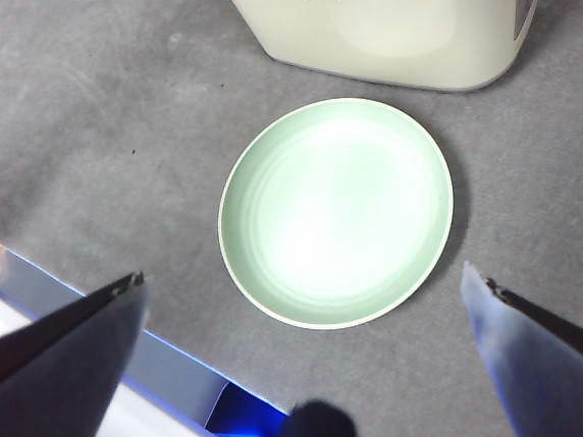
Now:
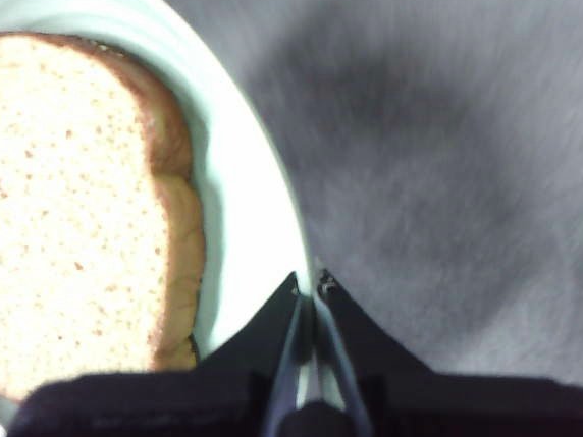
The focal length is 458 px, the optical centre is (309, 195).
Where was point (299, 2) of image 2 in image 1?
[168, 109]
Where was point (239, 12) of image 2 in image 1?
[135, 122]
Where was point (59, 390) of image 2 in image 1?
on the gripper
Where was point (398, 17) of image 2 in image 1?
[219, 104]
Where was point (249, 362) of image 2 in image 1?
on the gripper
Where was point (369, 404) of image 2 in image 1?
on the gripper
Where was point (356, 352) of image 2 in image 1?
on the gripper
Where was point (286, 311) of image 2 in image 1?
on the gripper
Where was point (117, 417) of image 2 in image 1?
on the gripper
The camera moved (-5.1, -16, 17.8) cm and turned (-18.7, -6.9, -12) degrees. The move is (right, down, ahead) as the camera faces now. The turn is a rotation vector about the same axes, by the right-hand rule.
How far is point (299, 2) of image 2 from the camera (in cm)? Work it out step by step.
Match in image 1: (168, 109)
Lens distortion: small
Without the rotation = (168, 109) rotated by (18.7, 6.9, 12) degrees = (251, -82)
Shift in y = -82 − 2 = -84 px
Pixels from centre = -82 − 195 = -277 px
Depth = (focal length × move down − pixels from centre × move ahead) ÷ shift = (458 × (-16) − (-277) × 17.8) ÷ (-84) = (-7328 − (-4930.6)) ÷ (-84) = -2397.4 ÷ (-84) = 28.5 cm
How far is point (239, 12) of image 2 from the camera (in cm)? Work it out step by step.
Match in image 1: (135, 122)
Lens distortion: small
Without the rotation = (135, 122) rotated by (18.7, 6.9, 12) degrees = (215, -73)
Shift in y = -73 − 12 = -85 px
Pixels from centre = -73 − 195 = -268 px
Depth = (focal length × move down − pixels from centre × move ahead) ÷ shift = (458 × (-16) − (-268) × 17.8) ÷ (-85) = (-7328 − (-4770.4)) ÷ (-85) = -2557.6 ÷ (-85) = 30.1 cm
